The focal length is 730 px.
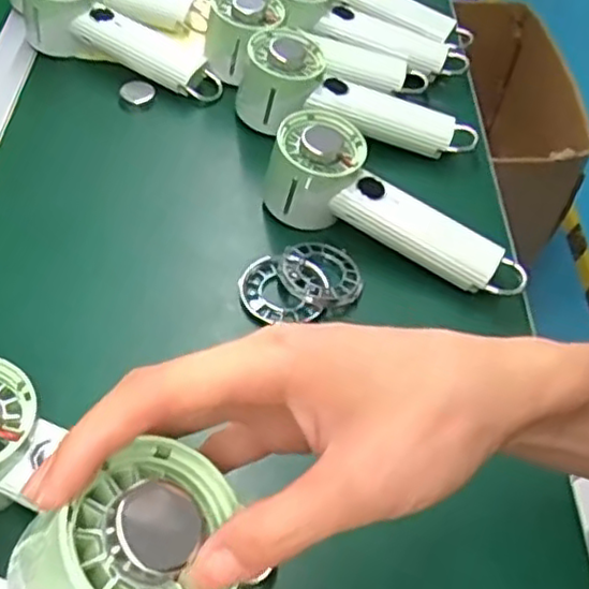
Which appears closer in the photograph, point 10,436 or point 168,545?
point 168,545

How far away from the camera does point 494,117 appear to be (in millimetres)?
1674

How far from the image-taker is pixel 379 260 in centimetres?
51.0

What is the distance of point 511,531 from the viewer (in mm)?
391

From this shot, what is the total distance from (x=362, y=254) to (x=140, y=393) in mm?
308

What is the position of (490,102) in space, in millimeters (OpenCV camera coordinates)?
(443, -434, 1640)

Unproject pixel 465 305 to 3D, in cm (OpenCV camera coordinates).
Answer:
(11.7, 0.7, 50.5)

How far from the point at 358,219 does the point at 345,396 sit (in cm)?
29.5

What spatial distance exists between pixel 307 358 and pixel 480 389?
55 millimetres

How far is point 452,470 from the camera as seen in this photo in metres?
0.225

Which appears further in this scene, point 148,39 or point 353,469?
point 148,39

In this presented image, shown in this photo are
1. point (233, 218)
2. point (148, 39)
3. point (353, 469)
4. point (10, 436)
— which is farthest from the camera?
point (148, 39)

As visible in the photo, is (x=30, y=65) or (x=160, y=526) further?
(x=30, y=65)

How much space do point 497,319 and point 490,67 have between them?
3.897ft

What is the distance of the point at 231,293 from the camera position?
489 millimetres

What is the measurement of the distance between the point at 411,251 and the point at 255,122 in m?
0.176

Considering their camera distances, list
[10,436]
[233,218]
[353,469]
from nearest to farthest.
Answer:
[353,469], [10,436], [233,218]

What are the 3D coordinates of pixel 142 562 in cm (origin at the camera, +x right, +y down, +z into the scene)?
(-4.6, 8.0, 21.9)

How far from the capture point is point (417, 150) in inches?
23.07

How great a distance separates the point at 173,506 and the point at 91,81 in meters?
0.477

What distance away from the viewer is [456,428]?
22.5cm

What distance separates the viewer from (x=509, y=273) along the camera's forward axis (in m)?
0.505

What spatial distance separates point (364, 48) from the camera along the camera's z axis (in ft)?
2.078
